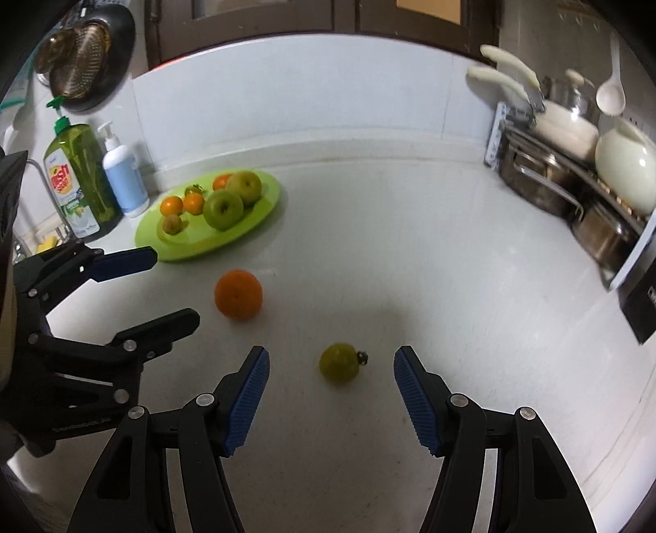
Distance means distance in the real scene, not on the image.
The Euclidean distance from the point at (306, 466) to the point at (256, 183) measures 12.3 in.
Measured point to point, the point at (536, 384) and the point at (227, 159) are 21.4 in apart.
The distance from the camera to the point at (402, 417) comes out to 6.1 in.
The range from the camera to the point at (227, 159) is 15.6 in.
